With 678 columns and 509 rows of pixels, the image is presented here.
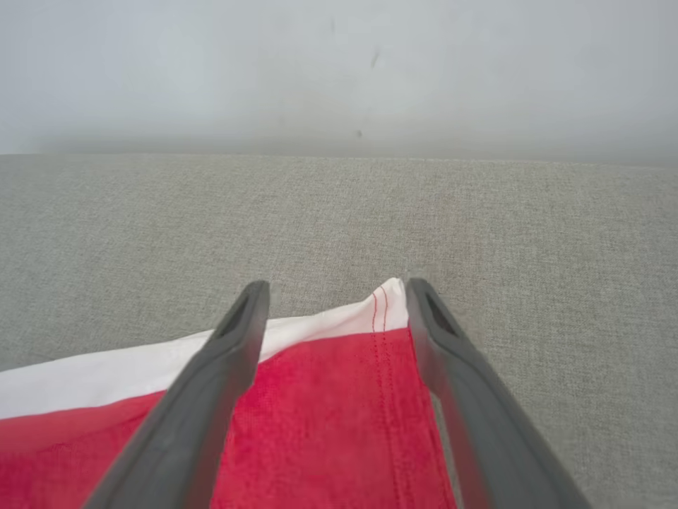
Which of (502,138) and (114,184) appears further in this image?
(502,138)

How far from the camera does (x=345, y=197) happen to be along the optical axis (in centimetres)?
25.0

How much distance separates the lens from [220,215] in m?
0.263

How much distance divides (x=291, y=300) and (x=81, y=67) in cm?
41.8

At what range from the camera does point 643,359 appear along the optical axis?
0.501 feet

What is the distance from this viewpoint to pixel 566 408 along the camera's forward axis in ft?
0.487

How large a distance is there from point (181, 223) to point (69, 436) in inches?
6.02

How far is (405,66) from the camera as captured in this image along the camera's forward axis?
1.082ft

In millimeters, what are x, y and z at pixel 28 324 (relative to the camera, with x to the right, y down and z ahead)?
(-222, 50, 242)

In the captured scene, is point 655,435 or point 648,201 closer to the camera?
point 655,435

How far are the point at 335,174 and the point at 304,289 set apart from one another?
0.100 meters

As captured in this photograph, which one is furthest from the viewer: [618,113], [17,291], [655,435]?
[618,113]

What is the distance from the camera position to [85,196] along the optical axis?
0.313 metres

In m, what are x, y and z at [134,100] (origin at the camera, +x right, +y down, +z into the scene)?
(-0.251, -0.189, 0.439)

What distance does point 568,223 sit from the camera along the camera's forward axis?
203 millimetres

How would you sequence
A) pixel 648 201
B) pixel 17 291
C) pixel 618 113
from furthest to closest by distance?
pixel 618 113 > pixel 17 291 > pixel 648 201

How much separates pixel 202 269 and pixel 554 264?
21.9cm

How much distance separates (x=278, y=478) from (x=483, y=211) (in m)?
0.192

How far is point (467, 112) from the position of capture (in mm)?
353

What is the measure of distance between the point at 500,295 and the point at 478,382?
12.9 cm

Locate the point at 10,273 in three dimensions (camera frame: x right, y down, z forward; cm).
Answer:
(-26.7, 1.5, 27.8)

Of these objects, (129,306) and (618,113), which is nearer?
(129,306)

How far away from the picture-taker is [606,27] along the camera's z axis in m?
0.263
